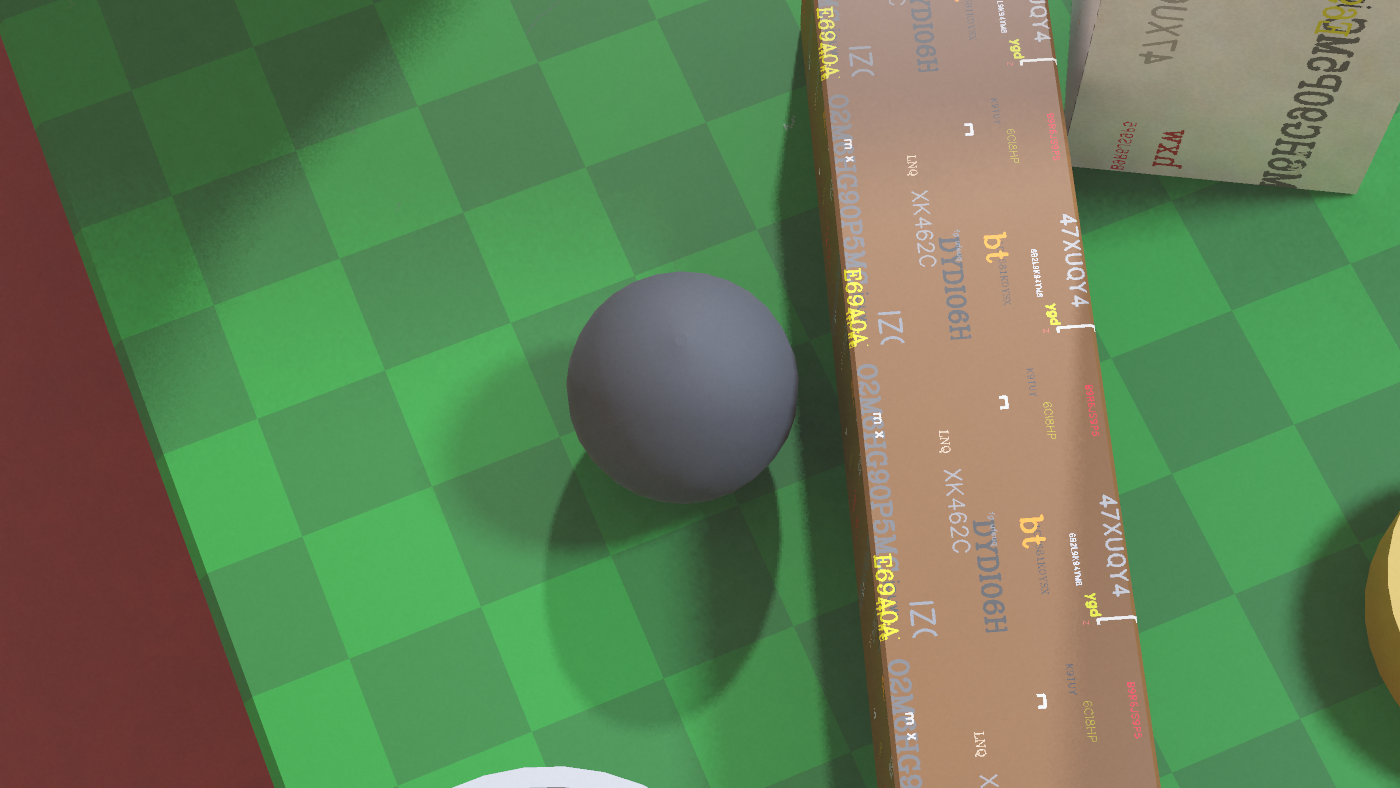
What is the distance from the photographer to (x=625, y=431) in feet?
1.572

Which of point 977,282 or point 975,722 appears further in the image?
point 977,282

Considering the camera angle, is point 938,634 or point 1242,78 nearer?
point 938,634

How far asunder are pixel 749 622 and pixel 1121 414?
0.272 ft

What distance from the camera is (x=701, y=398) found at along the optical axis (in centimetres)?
47.5

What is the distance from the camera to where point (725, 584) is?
504 mm

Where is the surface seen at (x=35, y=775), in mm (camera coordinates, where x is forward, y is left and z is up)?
(1220, 302, -173)

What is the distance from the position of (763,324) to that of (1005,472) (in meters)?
0.052

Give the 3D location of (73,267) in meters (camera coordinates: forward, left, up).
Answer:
(1.321, 0.308, 0.062)

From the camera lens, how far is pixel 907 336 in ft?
1.579

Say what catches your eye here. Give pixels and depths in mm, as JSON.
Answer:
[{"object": "ball", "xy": [682, 387], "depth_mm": 475}]

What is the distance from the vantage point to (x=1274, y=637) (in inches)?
19.64

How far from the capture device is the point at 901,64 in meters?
0.503

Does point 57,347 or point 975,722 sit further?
point 57,347

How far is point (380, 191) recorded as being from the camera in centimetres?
53.7

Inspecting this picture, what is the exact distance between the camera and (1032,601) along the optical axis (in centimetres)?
46.1

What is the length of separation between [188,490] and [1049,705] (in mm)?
170

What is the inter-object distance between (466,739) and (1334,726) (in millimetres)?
159
